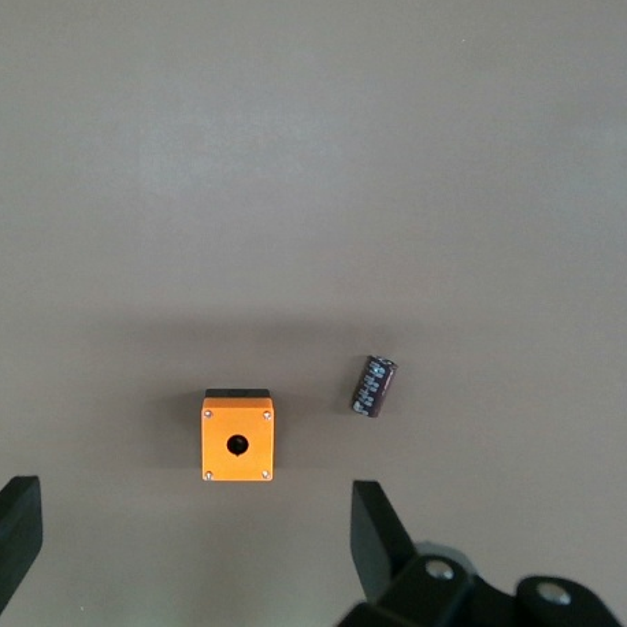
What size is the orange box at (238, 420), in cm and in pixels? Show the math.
Actual size ~ 9.4 cm
Endpoints: (238, 389), (238, 479)
Apparent size = 479 - 389 = 90 px
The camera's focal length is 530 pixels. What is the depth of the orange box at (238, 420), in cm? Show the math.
Depth = focal length * actual size / apparent size = 530 * 9.4 / 90 = 55.4 cm
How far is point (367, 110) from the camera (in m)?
0.543
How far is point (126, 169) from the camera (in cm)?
55.1
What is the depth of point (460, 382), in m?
0.589
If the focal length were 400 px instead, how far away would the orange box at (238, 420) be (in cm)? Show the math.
Depth = focal length * actual size / apparent size = 400 * 9.4 / 90 = 41.8 cm
